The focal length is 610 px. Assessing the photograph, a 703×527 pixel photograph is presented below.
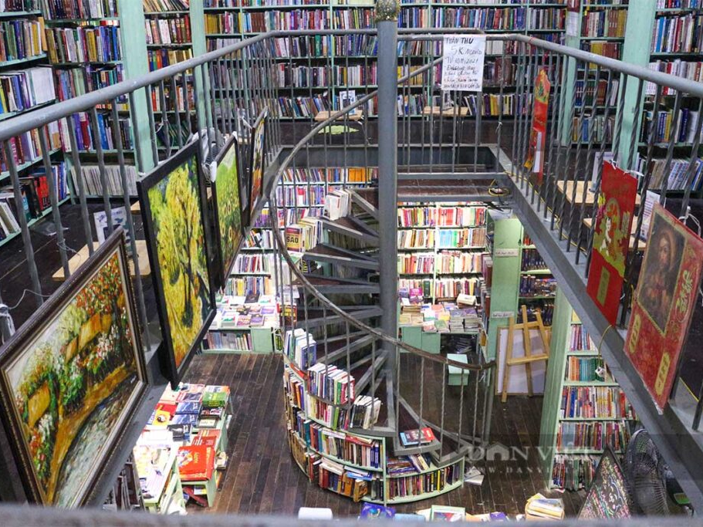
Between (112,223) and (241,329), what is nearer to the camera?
(112,223)

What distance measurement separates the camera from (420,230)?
7616 mm

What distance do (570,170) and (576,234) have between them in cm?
183

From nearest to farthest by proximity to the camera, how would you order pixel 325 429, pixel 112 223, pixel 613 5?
pixel 112 223, pixel 325 429, pixel 613 5

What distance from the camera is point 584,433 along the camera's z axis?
5.66m

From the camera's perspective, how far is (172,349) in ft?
7.48

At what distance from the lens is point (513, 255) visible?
6912 mm

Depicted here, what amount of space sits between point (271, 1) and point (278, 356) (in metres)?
4.31

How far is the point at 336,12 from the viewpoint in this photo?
7220mm

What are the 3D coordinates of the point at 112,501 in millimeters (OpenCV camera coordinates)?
(-1161, 1157, 2981)

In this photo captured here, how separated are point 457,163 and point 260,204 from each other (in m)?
2.33

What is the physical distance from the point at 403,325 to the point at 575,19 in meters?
3.80

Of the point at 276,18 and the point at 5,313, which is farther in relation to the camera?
the point at 276,18

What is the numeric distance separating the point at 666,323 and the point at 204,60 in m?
2.22

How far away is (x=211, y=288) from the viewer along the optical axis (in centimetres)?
289

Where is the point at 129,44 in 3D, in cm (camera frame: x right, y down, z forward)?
(-185, -182, 511)

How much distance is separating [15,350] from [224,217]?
1915mm

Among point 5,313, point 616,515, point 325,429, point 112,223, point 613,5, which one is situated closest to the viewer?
point 5,313

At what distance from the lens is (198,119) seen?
273 centimetres

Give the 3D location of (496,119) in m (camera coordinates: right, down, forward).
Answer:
(1.82, -1.81, 7.67)

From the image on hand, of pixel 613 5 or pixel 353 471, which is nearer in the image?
pixel 353 471

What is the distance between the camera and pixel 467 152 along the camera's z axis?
609 cm

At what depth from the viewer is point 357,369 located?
573 cm
